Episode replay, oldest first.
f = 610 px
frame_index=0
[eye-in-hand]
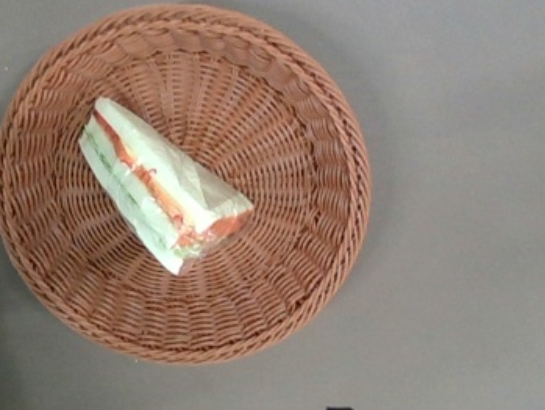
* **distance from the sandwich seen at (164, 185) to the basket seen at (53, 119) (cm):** 11.1
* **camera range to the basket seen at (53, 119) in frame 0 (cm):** 46.4
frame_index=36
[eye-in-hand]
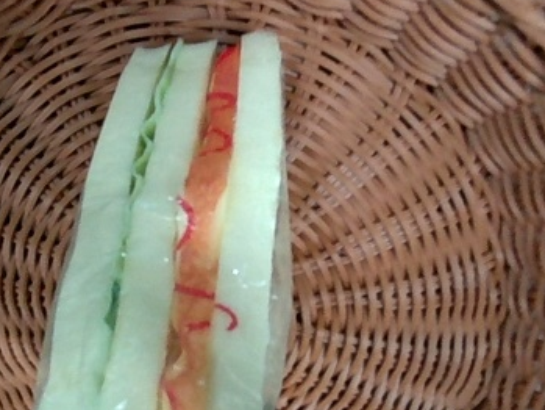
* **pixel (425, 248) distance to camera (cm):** 21.9
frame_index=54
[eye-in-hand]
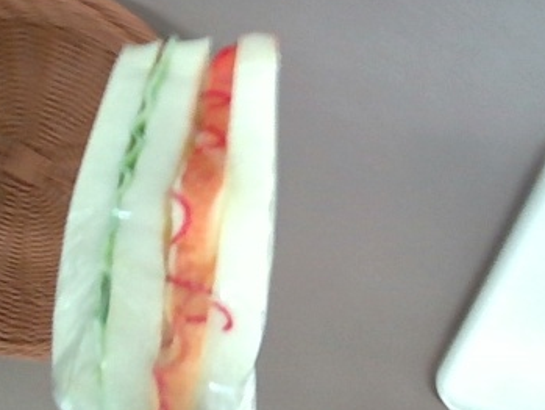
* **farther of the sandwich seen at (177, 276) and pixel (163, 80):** pixel (163, 80)
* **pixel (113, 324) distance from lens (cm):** 12.7
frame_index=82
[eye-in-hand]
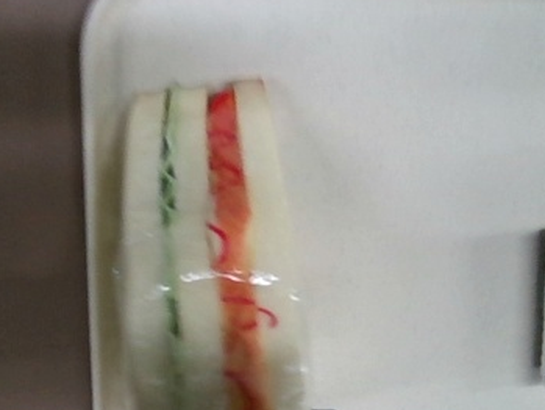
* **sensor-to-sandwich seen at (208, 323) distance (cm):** 16.2
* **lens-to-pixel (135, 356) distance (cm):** 16.4
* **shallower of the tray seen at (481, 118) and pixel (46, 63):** pixel (46, 63)
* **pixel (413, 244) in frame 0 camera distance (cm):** 54.9
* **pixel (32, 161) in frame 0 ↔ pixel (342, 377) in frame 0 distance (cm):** 34.5
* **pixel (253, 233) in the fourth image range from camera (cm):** 17.2
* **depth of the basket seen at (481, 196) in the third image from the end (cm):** 21.2
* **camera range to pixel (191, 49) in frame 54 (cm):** 15.7
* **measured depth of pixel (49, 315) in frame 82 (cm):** 23.8
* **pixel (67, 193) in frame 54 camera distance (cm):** 47.5
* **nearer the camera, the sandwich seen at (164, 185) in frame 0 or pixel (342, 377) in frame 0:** sandwich seen at (164, 185) in frame 0
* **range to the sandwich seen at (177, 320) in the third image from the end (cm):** 12.6
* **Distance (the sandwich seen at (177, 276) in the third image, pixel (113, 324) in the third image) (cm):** 1.7
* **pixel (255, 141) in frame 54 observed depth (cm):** 14.3
